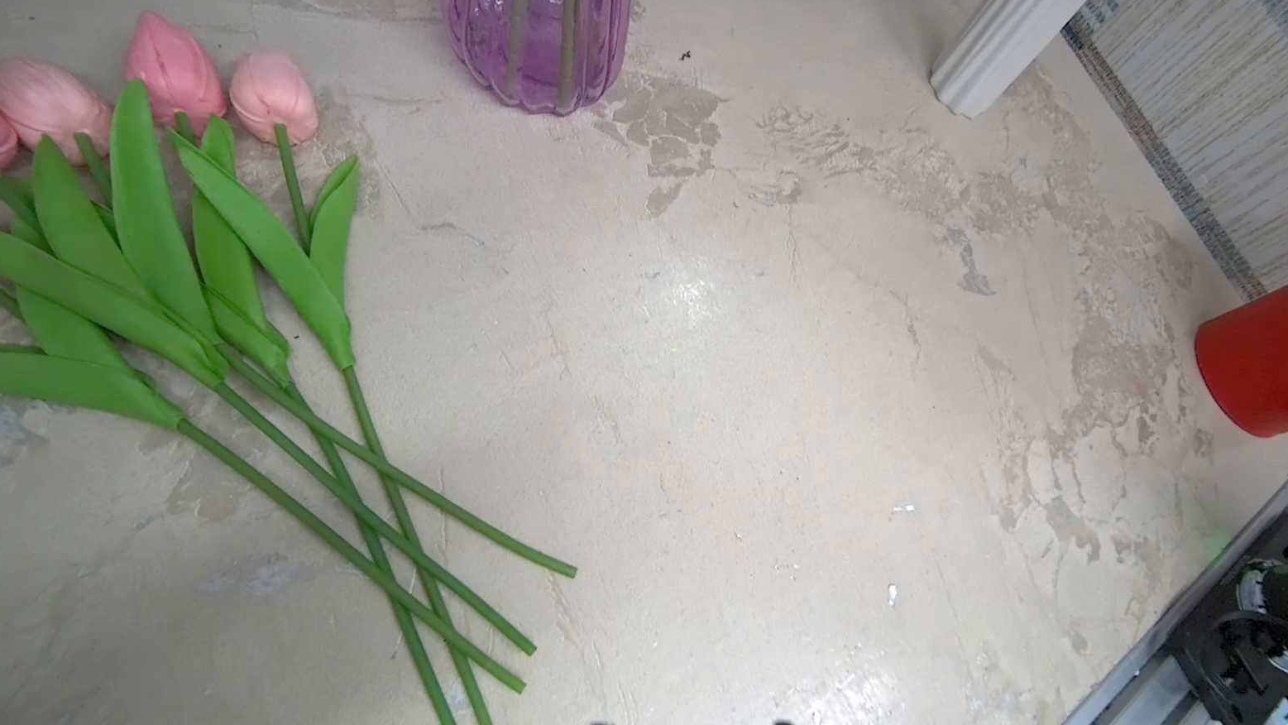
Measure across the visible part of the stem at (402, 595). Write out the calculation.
True size ≈ 17.4 cm
Edge pixels: (182, 422), (522, 689)
Size in pixels = √((522 - 182)² + (689 - 422)²) = 432 px
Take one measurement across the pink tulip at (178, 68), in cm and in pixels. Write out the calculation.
True size ≈ 2.9 cm
Edge pixels: (148, 89), (205, 51)
Size in pixels = √((205 - 148)² + (89 - 51)²) = 69 px
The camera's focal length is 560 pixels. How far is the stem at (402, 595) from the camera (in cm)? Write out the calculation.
Depth = focal length × true size / size in pixels = 560 × 17.4 / 432 = 22.6 cm
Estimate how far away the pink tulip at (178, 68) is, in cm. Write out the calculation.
Depth = focal length × true size / size in pixels = 560 × 2.9 / 69 = 23.5 cm
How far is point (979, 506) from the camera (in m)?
0.355
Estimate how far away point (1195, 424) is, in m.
0.451
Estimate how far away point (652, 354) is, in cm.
31.5
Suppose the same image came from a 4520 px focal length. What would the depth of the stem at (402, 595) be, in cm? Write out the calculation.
Depth = focal length × true size / size in pixels = 4520 × 17.4 / 432 = 182.1 cm
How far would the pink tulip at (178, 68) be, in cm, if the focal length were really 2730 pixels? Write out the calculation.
Depth = focal length × true size / size in pixels = 2730 × 2.9 / 69 = 114.7 cm
